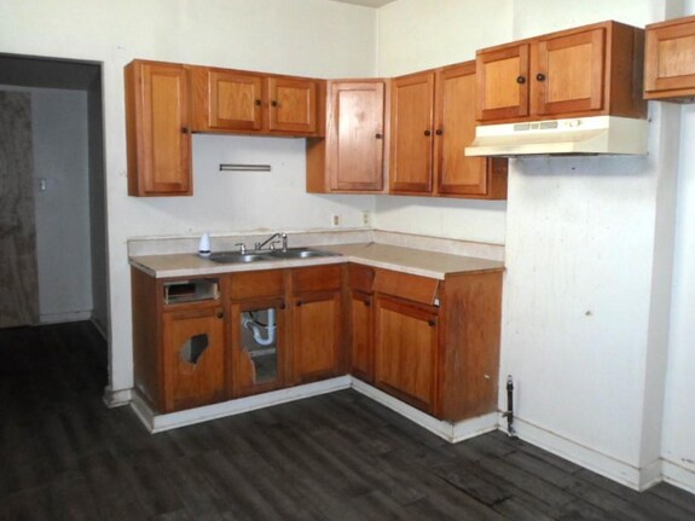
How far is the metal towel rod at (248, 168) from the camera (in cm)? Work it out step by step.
Edge pixels: (219, 167), (271, 168)
Real size ≈ 36.4 cm
Apparent size = √((271 − 219)² + (168 − 167)²) = 52 px
Focal length ≈ 600 px
Depth = focal length × real size ÷ apparent size = 600 × 36.4 ÷ 52 = 420.0 cm
